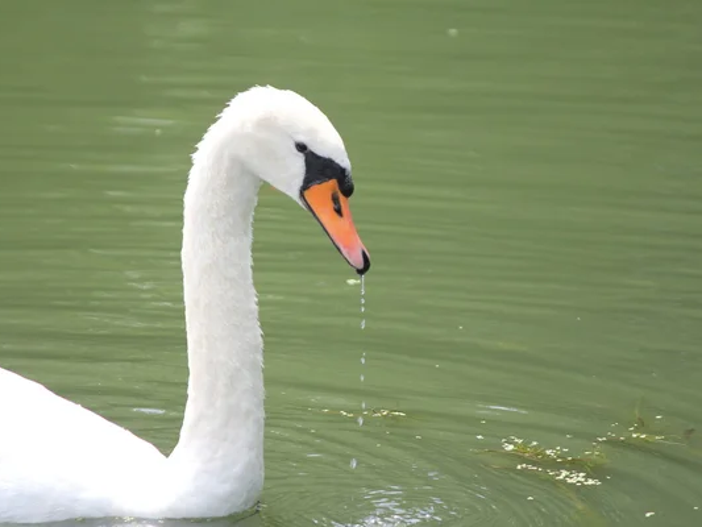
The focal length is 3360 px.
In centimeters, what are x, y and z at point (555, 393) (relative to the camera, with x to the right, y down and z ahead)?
(90, 57, 1475)

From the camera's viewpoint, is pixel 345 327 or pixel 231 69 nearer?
pixel 345 327

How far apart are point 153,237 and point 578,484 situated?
6.39 meters

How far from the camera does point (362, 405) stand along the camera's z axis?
14.3 meters

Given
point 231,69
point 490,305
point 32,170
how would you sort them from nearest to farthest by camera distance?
point 490,305 < point 32,170 < point 231,69

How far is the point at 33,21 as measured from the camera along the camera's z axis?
102 ft

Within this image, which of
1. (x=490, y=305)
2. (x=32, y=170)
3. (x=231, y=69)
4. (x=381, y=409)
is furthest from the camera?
(x=231, y=69)

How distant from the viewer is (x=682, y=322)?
1661 centimetres

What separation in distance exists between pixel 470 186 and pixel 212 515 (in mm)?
10193

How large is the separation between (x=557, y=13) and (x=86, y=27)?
5.17 meters

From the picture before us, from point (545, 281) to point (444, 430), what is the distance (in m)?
4.10

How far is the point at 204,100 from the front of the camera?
82.0ft

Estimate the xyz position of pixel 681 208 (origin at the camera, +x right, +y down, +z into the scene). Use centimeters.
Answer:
(202, -33, 2054)

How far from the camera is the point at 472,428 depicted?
13875mm

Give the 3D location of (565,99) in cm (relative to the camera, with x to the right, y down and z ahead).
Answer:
(168, -128, 2628)

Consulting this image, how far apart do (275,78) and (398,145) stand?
3.35 meters

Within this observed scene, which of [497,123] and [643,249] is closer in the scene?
[643,249]

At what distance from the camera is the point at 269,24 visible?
102ft

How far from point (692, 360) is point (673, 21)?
17.6 metres

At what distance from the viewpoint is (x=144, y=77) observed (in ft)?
87.1

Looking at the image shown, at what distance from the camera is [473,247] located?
18.8 metres

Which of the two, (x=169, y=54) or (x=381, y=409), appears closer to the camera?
(x=381, y=409)

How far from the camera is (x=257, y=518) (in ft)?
38.7
